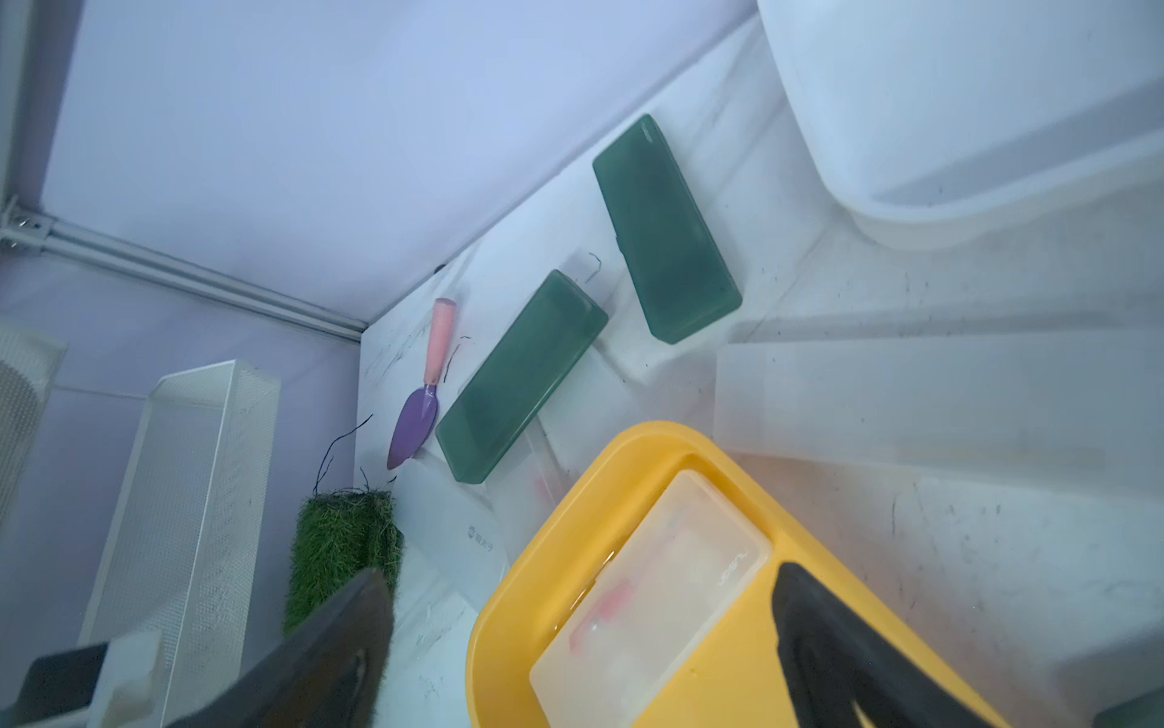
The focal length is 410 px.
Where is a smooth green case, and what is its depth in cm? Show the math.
Location: (685, 286)
Endpoints: (620, 248), (698, 210)
Span in pixels = √((698 - 620)² + (248 - 210)²) = 87 px
Real span ≈ 6.9 cm
Depth = focal length · real span / span in pixels = 410 · 6.9 / 87 = 32.5 cm
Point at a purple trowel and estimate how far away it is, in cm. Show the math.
Location: (418, 415)
Endpoints: (402, 463), (454, 303)
Span in pixels = √((454 - 402)² + (463 - 303)²) = 168 px
Real span ≈ 19.9 cm
Depth = focal length · real span / span in pixels = 410 · 19.9 / 168 = 48.6 cm
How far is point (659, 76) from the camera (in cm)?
42.7
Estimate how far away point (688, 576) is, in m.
0.259
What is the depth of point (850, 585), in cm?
17.3
